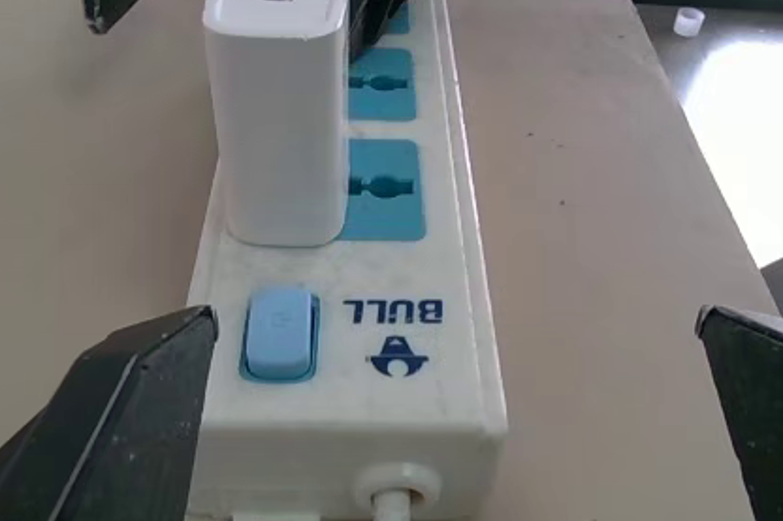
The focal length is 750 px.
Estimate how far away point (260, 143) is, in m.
0.129
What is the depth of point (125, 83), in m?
0.235
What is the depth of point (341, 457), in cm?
12.7
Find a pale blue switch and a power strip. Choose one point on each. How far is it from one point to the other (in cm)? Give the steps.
Pale blue switch: pixel (279, 341), depth: about 12.8 cm
Power strip: pixel (396, 407), depth: about 12.4 cm
Offset in the image plane: about 2.3 cm
Depth offset = 12.8 - 12.4 = 0.4 cm
Distance = sqrt(offset in the image plane^2 + depth offset^2) = sqrt(2.3^2 + 0.4^2) = 2.3 cm
